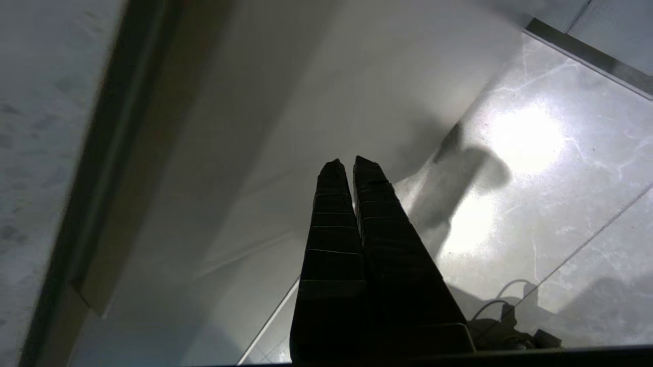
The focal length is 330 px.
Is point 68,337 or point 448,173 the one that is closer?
point 68,337

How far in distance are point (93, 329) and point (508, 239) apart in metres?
0.763

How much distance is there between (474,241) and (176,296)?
694 mm

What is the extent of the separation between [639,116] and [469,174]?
30.9cm

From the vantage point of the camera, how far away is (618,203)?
632 mm

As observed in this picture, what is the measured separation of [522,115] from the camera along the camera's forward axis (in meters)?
0.685

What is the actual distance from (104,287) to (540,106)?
0.778 meters

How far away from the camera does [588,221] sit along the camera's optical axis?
25.85 inches

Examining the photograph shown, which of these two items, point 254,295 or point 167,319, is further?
point 254,295

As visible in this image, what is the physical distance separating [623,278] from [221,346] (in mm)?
755

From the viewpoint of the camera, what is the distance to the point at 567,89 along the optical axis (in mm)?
647

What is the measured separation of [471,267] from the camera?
76.7 centimetres

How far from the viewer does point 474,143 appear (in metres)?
0.733

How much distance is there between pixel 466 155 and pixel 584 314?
1.335ft

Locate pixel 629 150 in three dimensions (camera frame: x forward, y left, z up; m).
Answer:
(0.615, -0.576, 0.072)

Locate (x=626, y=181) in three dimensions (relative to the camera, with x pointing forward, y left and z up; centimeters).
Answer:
(62.2, -57.8, 1.5)

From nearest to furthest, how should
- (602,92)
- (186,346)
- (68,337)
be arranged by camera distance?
1. (68,337)
2. (186,346)
3. (602,92)

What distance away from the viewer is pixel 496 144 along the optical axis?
0.714 metres

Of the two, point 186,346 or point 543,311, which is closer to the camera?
point 186,346

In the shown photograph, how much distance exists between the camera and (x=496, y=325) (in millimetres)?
761

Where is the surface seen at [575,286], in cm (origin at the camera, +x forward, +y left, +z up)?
(68.0, -52.3, -20.4)

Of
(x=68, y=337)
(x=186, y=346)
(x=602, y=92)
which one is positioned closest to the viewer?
(x=68, y=337)

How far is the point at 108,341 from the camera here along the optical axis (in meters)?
0.202
